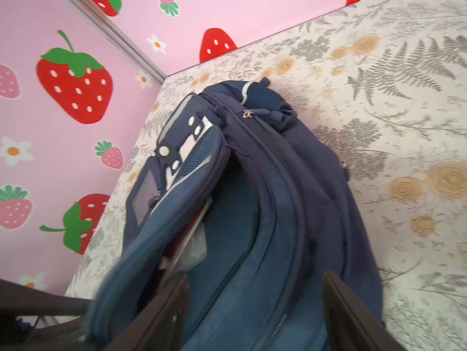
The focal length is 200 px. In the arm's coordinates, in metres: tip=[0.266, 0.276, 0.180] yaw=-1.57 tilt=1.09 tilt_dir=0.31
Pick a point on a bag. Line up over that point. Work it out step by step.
Bag: pixel (282, 188)
Going straight down, the gripper lands at: (327, 290)
Gap right in the image ≈ -0.004 m
Gap up in the image ≈ 0.076 m
Image right, in the arm's axes = (cos(yaw), sin(yaw)) = (cos(-1.57), sin(-1.57)) = (0.001, -1.000)
Image up, in the arm's axes = (-sin(yaw), cos(yaw)) = (1.000, 0.001)
Move = gap right × image right + gap up × image up = -0.004 × (0.001, -1.000) + 0.076 × (1.000, 0.001) = (0.076, 0.004) m
New position = tip + move = (0.266, 0.276) + (0.076, 0.004) = (0.342, 0.280) m
Distance to move = √(0.076² + 0.004²) = 0.076 m
Already lined up (within 0.02 m)? 0.076 ≥ 0.02, so no
